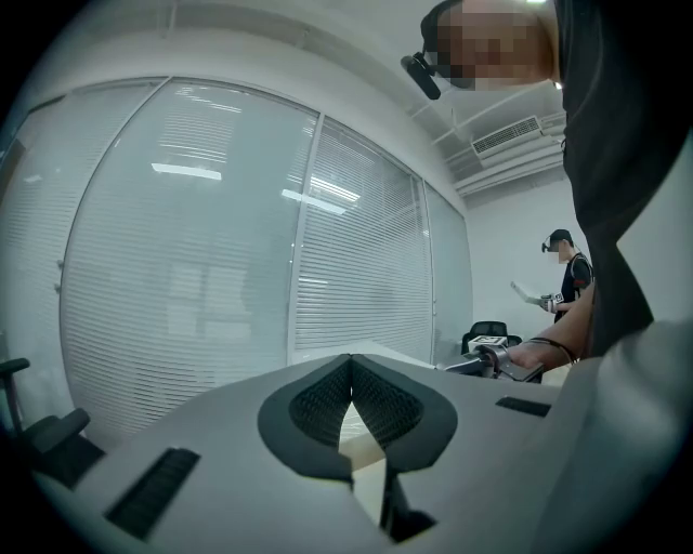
Q1. depth from camera for the spot at (264, 218)
A rough figure will do.
A1. 627 mm

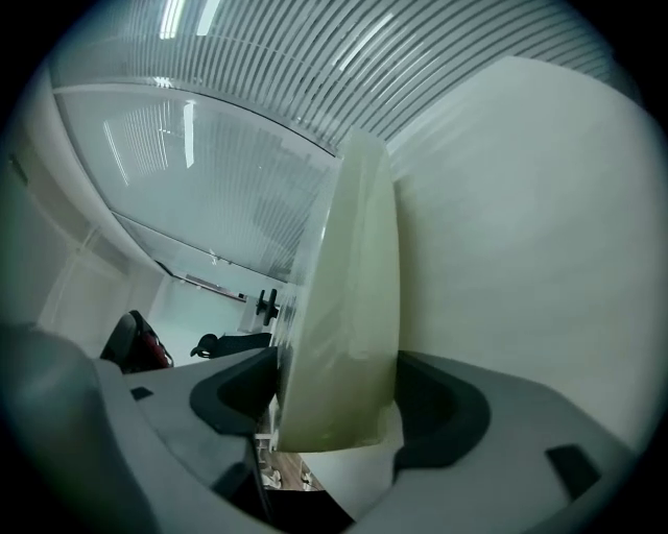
Q2. depth from camera for the spot at (431, 244)
A rough figure will do.
A2. 140 mm

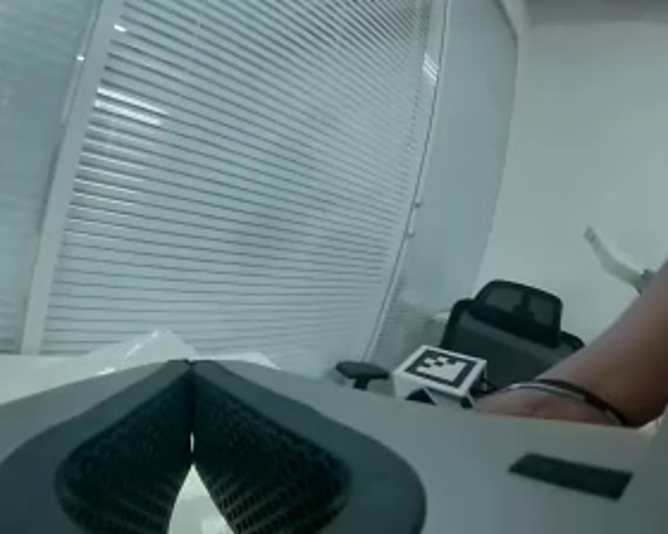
Q3. depth from camera for the spot at (473, 127)
A rough figure will do.
A3. 1571 mm

